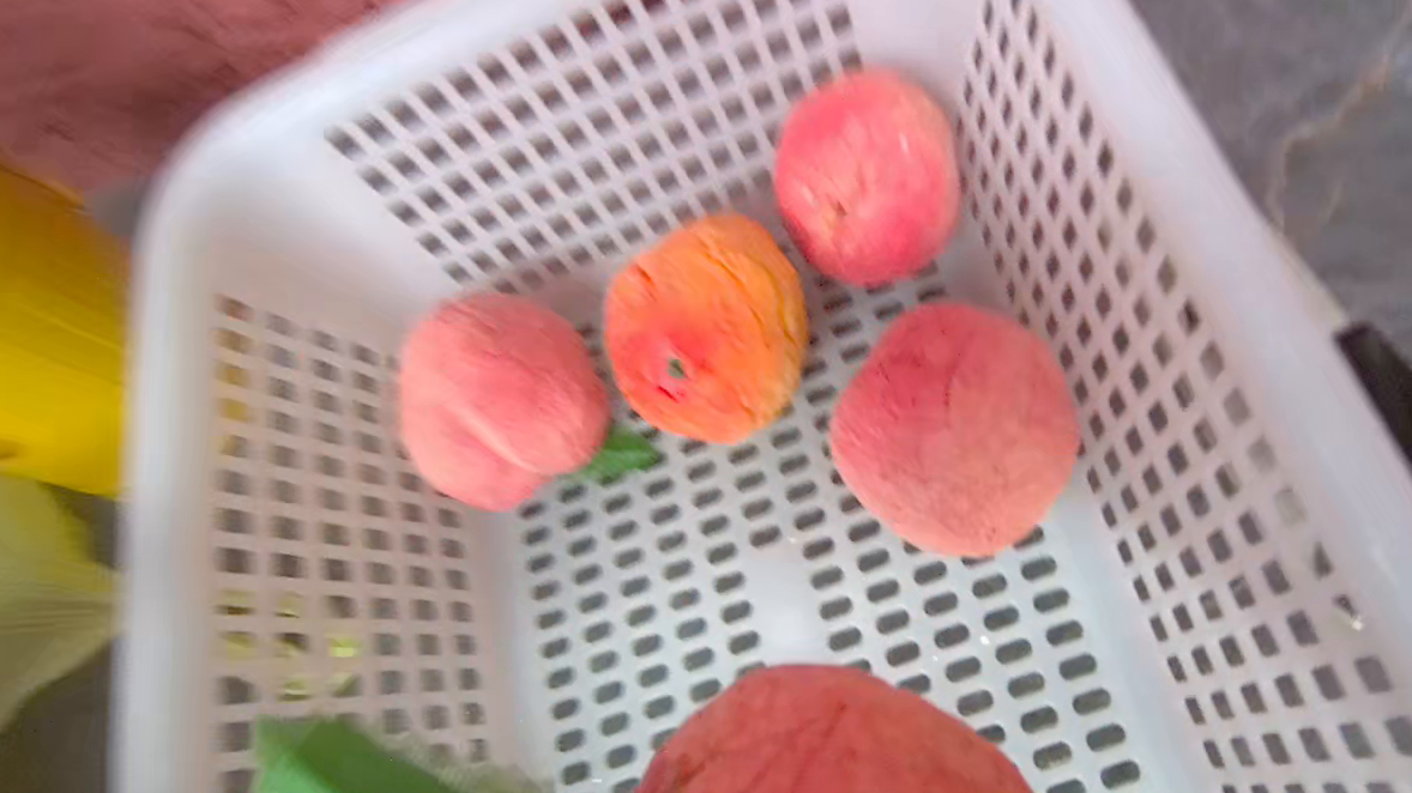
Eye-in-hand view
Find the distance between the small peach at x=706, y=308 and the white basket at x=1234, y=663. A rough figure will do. 16 cm
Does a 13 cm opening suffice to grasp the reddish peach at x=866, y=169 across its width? yes
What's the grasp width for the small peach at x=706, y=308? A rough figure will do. 6 cm
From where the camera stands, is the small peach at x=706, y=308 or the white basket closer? the white basket
